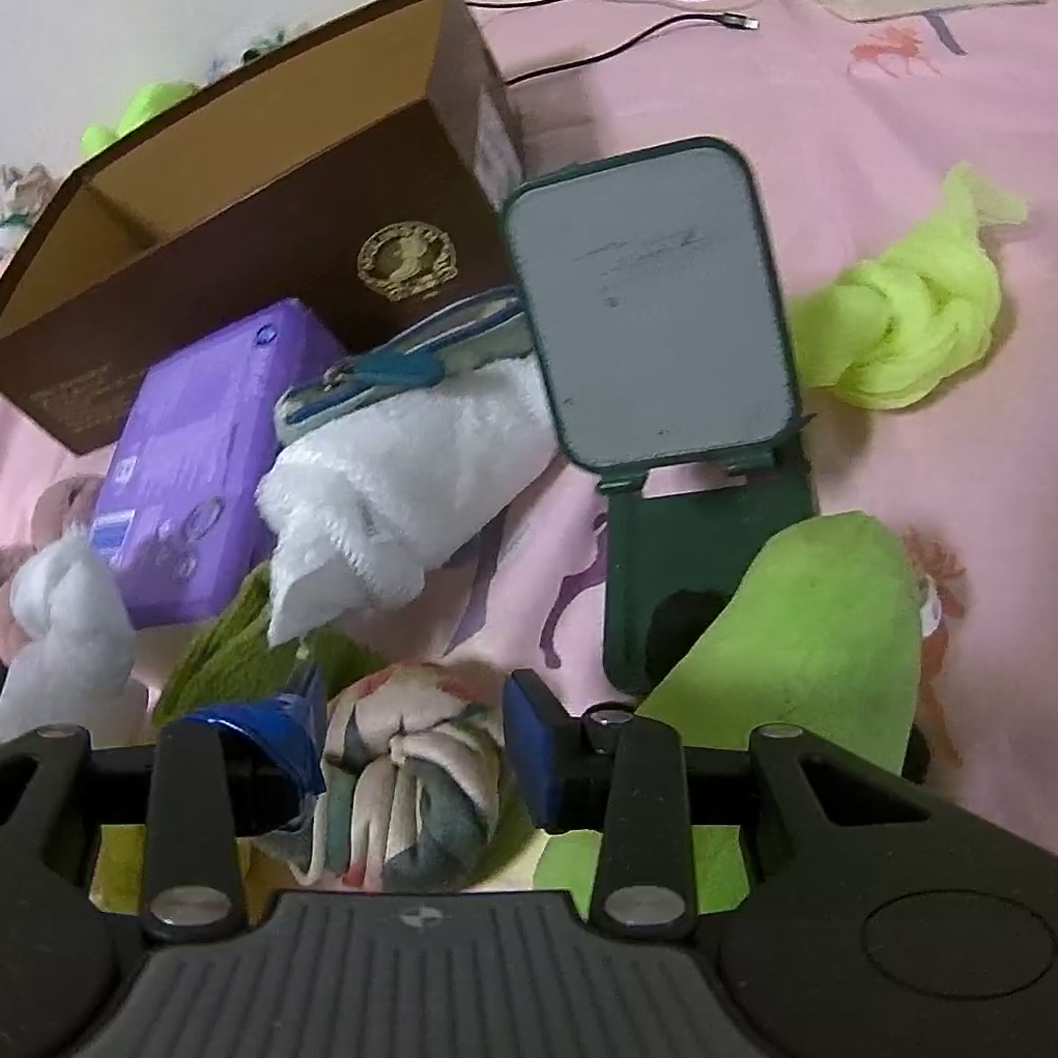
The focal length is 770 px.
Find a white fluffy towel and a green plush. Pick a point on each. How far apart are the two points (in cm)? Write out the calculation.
White fluffy towel: pixel (375, 497), depth ≈ 23.5 cm
Green plush: pixel (813, 642), depth ≈ 15.1 cm
Gap across the image ≈ 10.4 cm
Depth gap = 23.5 - 15.1 = 8.4 cm
Straight-line distance = √(gap across the image² + depth gap²) = √(10.4² + 8.4²) = 13.4 cm
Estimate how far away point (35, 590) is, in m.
0.23
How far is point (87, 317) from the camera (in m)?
0.35
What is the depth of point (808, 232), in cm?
29.2
